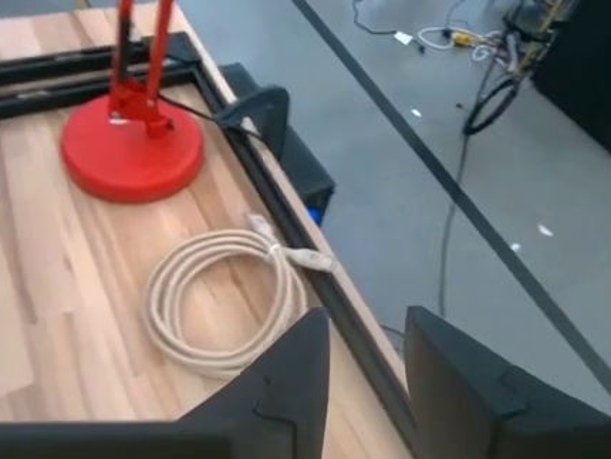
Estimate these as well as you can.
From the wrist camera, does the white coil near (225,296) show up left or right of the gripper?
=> left
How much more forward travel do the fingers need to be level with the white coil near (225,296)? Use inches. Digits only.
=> 12
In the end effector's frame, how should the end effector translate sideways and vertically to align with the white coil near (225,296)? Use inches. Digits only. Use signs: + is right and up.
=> (-4, -6)
